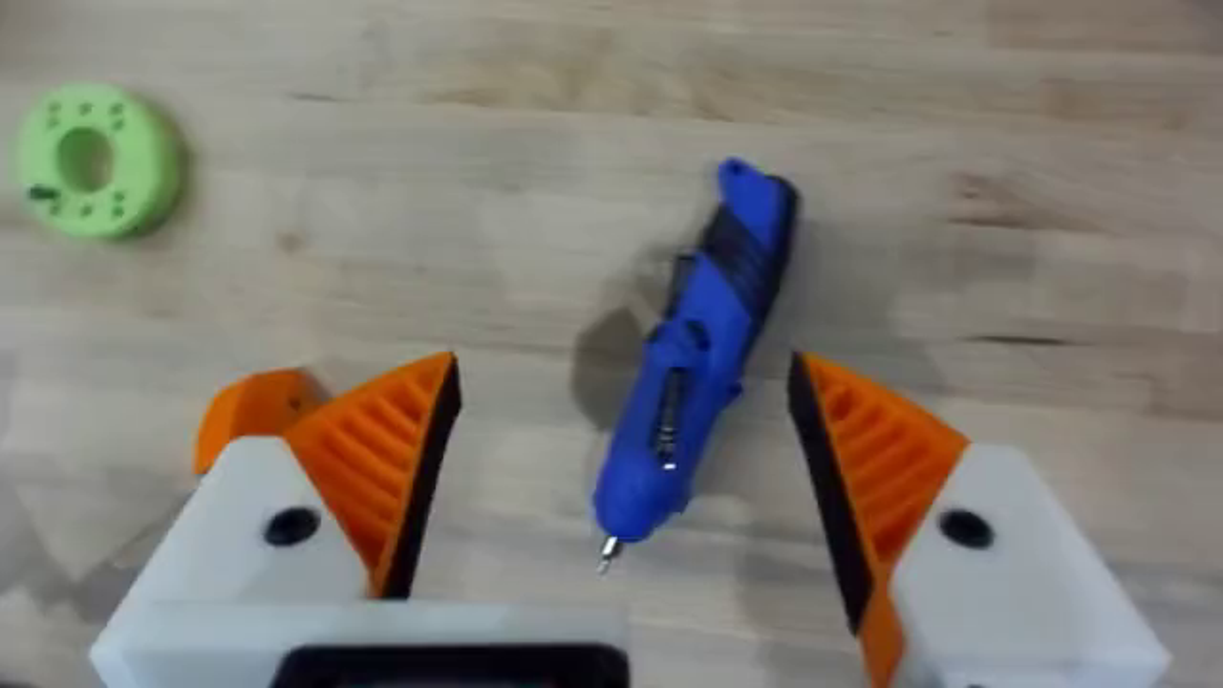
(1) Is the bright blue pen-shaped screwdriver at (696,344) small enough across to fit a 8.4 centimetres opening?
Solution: Yes
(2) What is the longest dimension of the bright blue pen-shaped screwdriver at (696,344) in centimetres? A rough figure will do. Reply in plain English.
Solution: It measures roughly 20 centimetres.
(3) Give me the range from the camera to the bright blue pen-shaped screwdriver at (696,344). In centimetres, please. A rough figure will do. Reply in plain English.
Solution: Approximately 35 centimetres.
